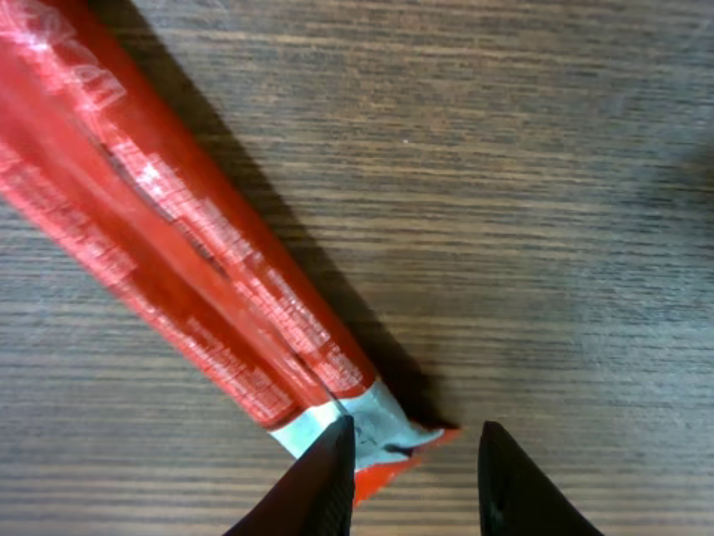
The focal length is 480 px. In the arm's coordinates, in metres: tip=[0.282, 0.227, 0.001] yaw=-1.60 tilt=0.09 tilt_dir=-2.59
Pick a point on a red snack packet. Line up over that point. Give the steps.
Red snack packet: at (61, 127)
Where the gripper would land: (413, 415)
Gap right in the image ≈ -0.051 m
Gap up in the image ≈ 0.061 m
Image right, in the arm's axes = (cos(yaw), sin(yaw)) = (cos(-1.60), sin(-1.60)) = (-0.029, -1.000)
Image up, in the arm's axes = (-sin(yaw), cos(yaw)) = (1.000, -0.029)
Move = gap right * image right + gap up * image up = -0.051 * (-0.029, -1.000) + 0.061 * (1.000, -0.029) = (0.062, 0.049) m
New position = tip + move = (0.282, 0.227) + (0.062, 0.049) = (0.344, 0.276) m
Distance to move = sqrt(0.062^2 + 0.049^2) = 0.079 m
Lined up already (within 0.02 m)? 0.079 >= 0.02, so no
